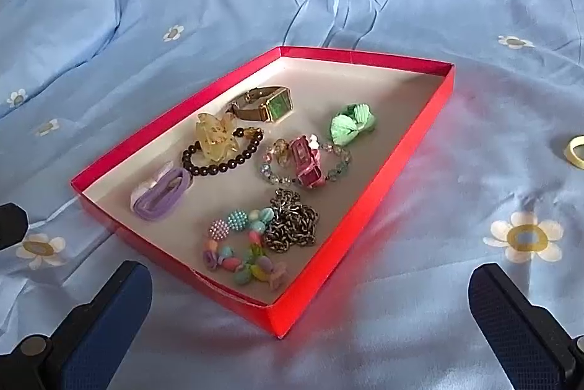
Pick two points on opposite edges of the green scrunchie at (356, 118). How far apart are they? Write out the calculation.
Actual size ≈ 3.8 cm
Edge pixels: (330, 135), (370, 111)
Size in the image = √((370 − 330)² + (135 − 111)²) = 47 px
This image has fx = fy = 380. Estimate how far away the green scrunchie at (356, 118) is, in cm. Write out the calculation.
Distance from the camera = focal length × actual size ÷ size in the image = 380 × 3.8 ÷ 47 = 30.7 cm
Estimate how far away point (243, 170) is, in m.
0.286
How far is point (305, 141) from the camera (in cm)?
28.3
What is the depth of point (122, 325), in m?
0.082
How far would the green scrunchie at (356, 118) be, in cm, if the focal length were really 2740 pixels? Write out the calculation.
Distance from the camera = focal length × actual size ÷ size in the image = 2740 × 3.8 ÷ 47 = 221.5 cm
